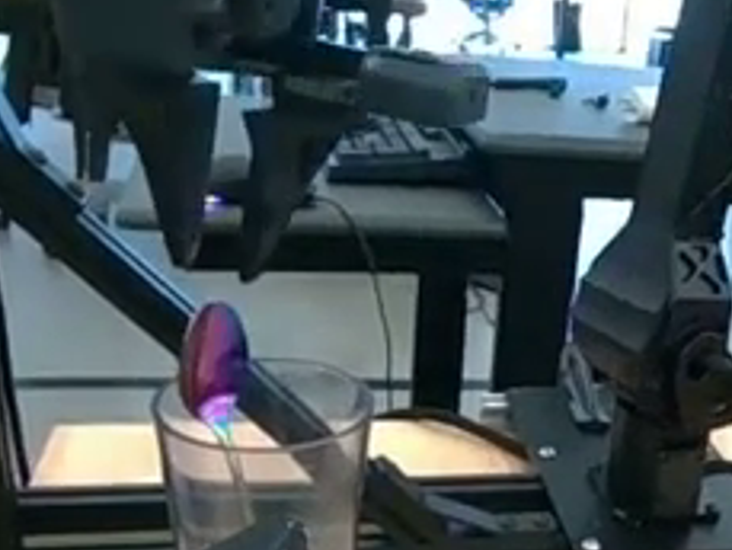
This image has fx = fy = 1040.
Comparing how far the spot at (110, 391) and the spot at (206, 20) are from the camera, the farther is the spot at (110, 391).
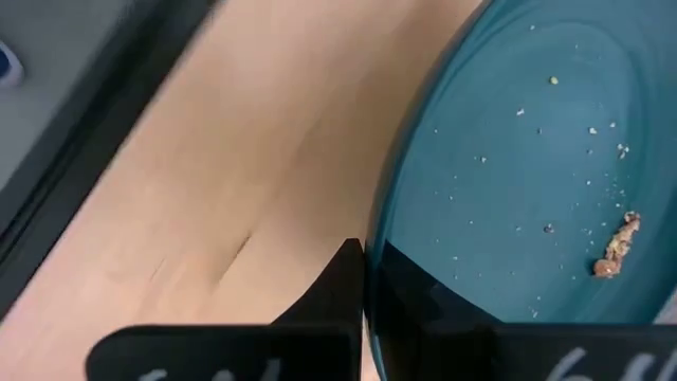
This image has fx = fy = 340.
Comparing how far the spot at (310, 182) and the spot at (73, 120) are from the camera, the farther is the spot at (310, 182).
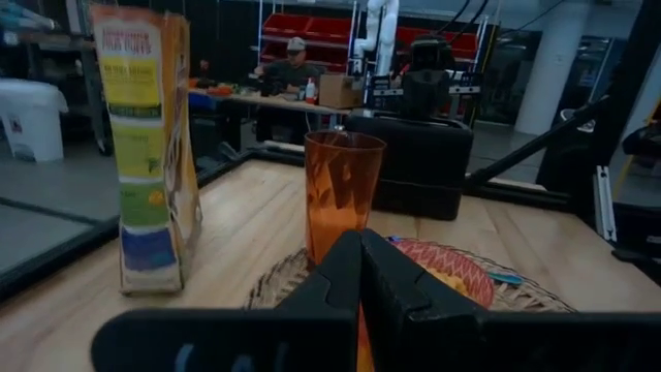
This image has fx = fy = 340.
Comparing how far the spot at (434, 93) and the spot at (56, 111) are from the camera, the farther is the spot at (56, 111).
